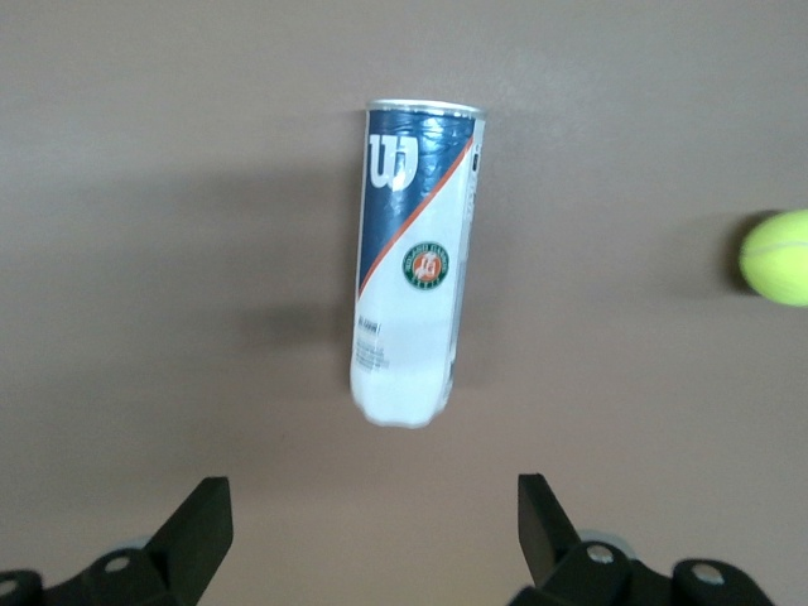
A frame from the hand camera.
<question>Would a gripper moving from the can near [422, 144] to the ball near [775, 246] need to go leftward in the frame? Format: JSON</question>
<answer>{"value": "no"}</answer>
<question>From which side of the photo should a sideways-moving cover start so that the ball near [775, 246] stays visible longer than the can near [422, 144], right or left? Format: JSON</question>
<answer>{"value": "left"}</answer>
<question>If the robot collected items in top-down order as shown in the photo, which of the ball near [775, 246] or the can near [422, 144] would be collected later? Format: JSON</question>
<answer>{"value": "the ball"}</answer>
